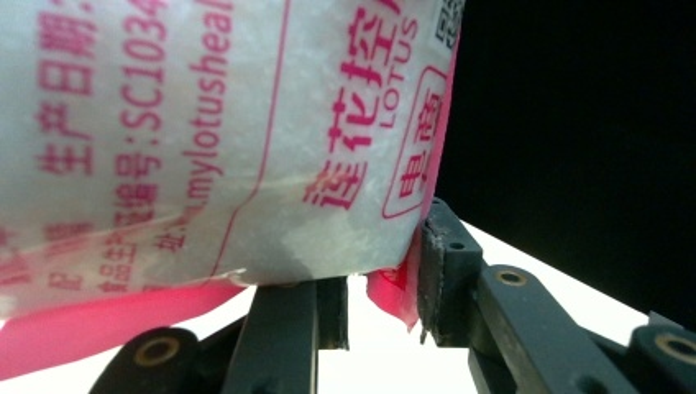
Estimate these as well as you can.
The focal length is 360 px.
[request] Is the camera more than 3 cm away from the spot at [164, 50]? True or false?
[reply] True
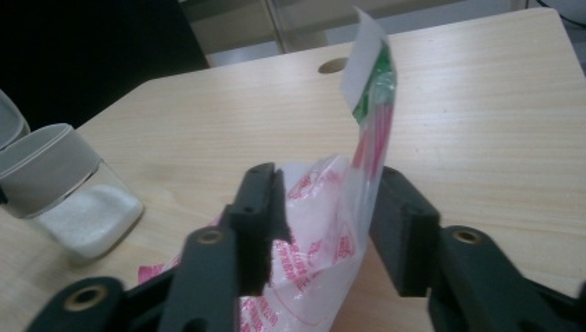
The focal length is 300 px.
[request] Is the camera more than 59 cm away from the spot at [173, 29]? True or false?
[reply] True
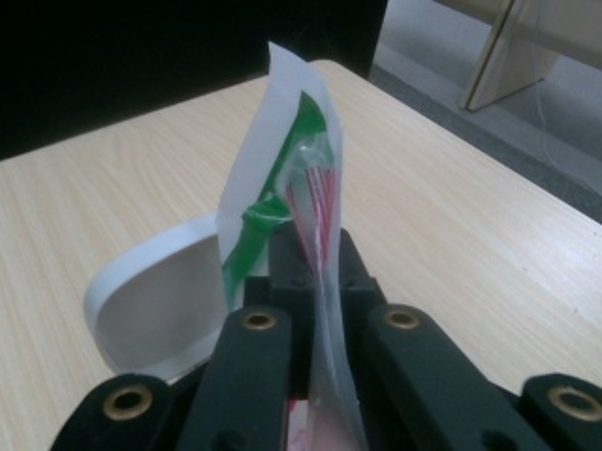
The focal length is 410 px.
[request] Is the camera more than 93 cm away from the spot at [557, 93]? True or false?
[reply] True
